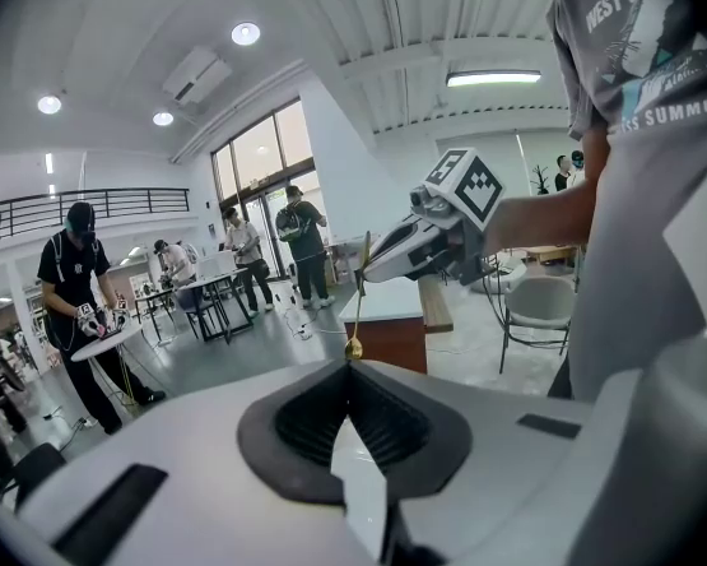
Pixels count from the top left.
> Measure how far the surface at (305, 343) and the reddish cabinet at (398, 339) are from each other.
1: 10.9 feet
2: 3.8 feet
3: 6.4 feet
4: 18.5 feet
2
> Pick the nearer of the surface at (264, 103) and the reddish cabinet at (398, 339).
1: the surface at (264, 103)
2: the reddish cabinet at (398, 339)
2
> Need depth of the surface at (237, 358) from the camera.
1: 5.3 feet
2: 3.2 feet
1
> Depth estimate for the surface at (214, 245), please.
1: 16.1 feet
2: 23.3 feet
1
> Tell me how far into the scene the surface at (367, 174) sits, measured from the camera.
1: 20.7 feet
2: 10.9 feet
2
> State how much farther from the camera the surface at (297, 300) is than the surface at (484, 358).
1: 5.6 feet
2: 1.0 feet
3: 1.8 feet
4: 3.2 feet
1
